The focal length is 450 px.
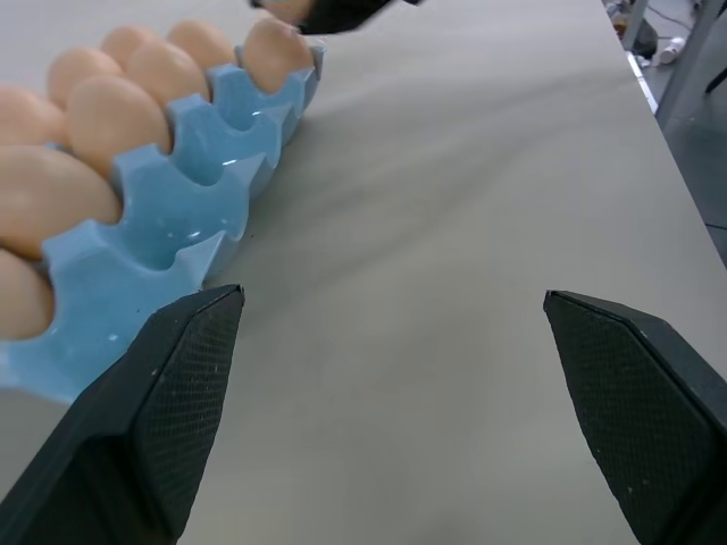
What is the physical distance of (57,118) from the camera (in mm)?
163

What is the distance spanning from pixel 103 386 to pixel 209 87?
17.5cm

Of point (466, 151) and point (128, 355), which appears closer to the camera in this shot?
point (128, 355)

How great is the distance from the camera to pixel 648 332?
0.072m

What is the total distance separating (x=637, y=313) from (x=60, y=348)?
0.469 ft

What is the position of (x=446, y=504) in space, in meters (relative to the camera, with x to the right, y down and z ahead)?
(0.019, 0.053, 0.101)

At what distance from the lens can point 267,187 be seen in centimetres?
22.6

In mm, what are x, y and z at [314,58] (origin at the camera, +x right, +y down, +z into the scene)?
(-26, -115, 237)

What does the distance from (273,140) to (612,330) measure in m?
0.162

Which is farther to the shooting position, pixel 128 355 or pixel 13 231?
pixel 13 231

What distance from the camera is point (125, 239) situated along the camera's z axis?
0.143m

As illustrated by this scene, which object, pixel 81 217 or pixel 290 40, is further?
pixel 290 40

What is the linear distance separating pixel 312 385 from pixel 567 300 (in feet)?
0.264

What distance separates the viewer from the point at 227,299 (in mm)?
90

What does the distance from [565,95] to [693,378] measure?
25.8 cm

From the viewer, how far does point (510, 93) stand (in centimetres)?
28.1

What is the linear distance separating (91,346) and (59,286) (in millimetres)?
19

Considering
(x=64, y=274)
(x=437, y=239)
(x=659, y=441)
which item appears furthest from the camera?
(x=437, y=239)

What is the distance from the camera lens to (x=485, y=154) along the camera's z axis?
231 mm

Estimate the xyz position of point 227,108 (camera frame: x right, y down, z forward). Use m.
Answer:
(-0.061, -0.074, 0.200)

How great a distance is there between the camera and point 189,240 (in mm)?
161

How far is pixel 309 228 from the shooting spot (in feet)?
0.658

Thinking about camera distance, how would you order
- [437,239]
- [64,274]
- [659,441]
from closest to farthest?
[659,441], [64,274], [437,239]
